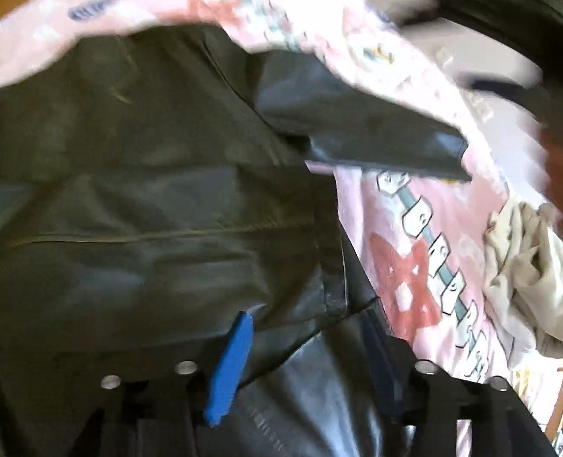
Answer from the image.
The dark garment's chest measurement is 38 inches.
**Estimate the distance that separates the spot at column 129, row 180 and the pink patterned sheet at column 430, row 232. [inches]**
16 in

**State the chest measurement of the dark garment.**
38 inches

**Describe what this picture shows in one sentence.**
A dark garment is spread out on a pink patterned sheet, with gripper fingers at the bottom, a crumpled light cloth on the right and a blurry dark shape at the top right.

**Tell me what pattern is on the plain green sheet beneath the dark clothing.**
The sheet is not plain green; it is pink with printed shapes on it.

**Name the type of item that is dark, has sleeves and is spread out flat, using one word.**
Garment

